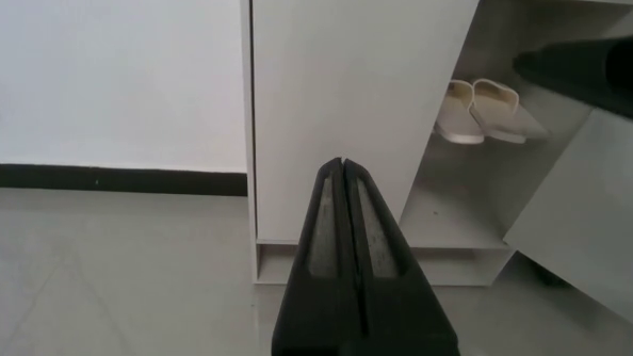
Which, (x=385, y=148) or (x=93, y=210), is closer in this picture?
(x=385, y=148)

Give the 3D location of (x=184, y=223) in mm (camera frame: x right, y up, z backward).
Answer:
(-319, -110, -839)

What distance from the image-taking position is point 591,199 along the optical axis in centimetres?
56.7

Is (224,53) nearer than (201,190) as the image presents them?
Yes

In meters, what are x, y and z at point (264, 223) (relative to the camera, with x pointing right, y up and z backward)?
(-0.089, -0.077, -0.594)

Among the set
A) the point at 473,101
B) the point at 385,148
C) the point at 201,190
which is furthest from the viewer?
the point at 201,190

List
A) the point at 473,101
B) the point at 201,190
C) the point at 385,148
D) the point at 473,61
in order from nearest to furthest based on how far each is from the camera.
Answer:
the point at 385,148 < the point at 473,101 < the point at 473,61 < the point at 201,190

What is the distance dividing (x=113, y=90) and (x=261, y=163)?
0.446m

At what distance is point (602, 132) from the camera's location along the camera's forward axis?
1.711ft

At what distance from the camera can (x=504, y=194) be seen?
2.449ft

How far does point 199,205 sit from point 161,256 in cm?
16.3

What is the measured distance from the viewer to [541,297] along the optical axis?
2.640 ft

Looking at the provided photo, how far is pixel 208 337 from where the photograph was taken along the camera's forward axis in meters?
0.653

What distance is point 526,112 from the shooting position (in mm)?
681

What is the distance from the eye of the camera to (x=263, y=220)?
0.590 m

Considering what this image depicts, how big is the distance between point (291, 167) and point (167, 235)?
44.9 centimetres

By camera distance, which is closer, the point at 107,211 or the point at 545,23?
the point at 545,23

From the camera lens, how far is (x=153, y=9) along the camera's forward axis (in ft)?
2.115

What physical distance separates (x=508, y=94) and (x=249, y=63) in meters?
0.493

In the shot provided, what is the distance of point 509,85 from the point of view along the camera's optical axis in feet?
2.471

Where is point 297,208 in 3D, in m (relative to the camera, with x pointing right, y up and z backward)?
(-0.031, -0.050, -0.579)

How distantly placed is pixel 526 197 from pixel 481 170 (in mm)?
185

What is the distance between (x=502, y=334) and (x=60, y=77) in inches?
41.97
